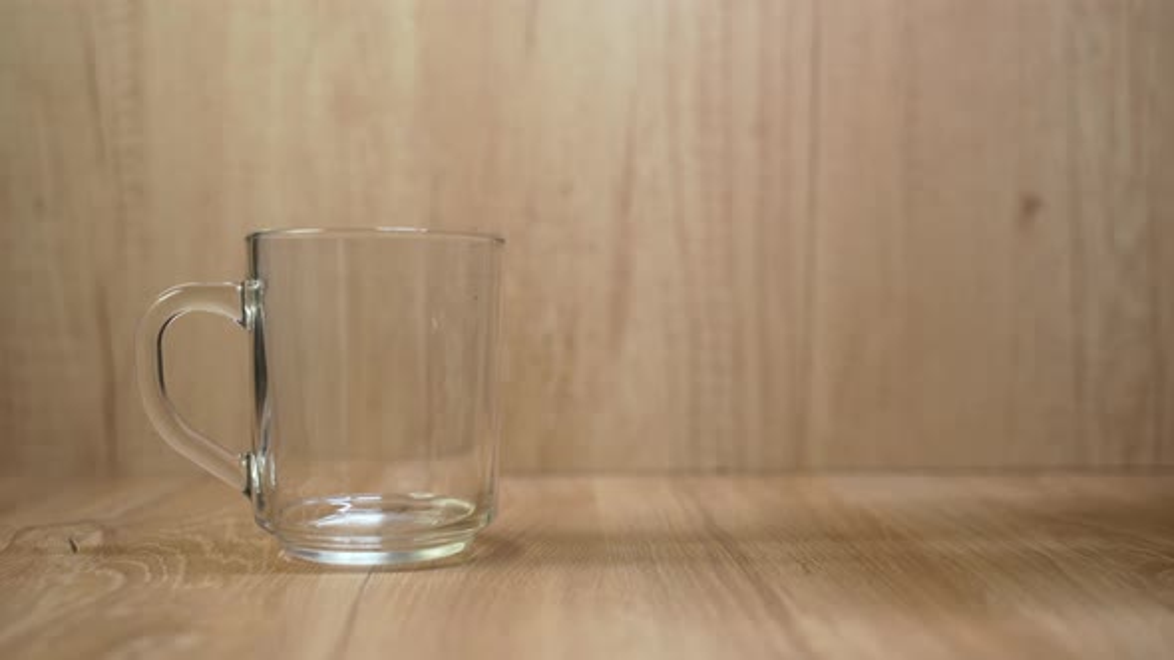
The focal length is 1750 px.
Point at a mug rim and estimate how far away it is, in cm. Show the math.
Position in the image: (371, 233)
Endpoints: (245, 235), (504, 239)
Size in the image = √((504 - 245)² + (239 - 235)²) = 259 px
Actual size ≈ 7.6 cm
Distance = focal length × actual size / size in the image = 1750 × 7.6 / 259 = 51.4 cm
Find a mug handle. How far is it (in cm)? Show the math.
Position in the image: (158, 384)
Endpoints: (182, 285), (195, 464)
Size in the image = √((195 - 182)² + (464 - 285)²) = 179 px
Actual size ≈ 5.5 cm
Distance = focal length × actual size / size in the image = 1750 × 5.5 / 179 = 53.8 cm
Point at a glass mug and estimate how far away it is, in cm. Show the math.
Position in the image: (355, 390)
Endpoints: (303, 231), (410, 561)
Size in the image = √((410 - 303)² + (561 - 231)²) = 347 px
Actual size ≈ 10.3 cm
Distance = focal length × actual size / size in the image = 1750 × 10.3 / 347 = 51.9 cm
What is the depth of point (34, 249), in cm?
68.7
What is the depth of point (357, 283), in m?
0.52
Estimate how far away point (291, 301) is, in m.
0.52
